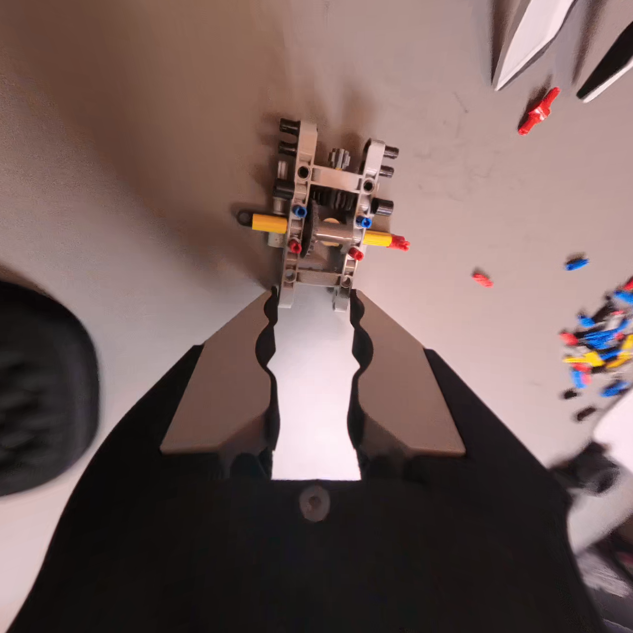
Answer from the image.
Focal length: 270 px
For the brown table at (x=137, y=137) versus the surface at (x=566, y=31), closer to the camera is the brown table at (x=137, y=137).
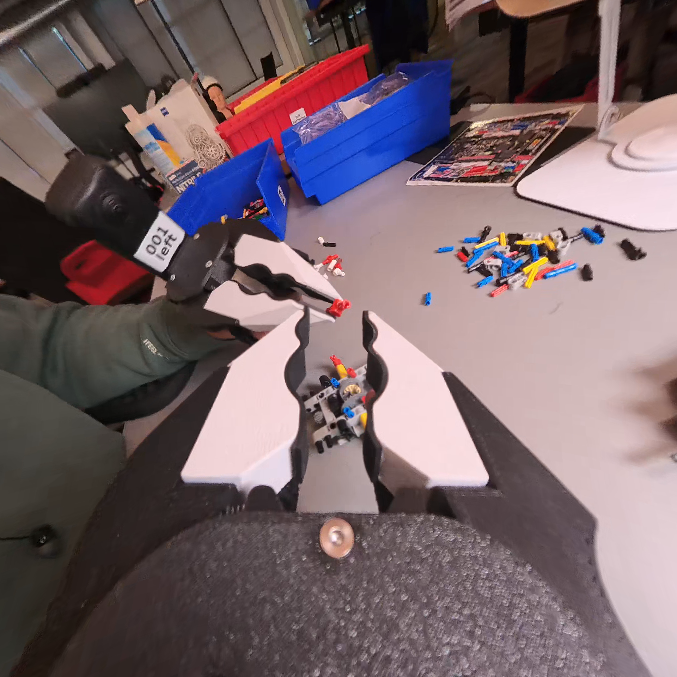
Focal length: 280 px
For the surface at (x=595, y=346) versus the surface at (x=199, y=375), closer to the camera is the surface at (x=595, y=346).
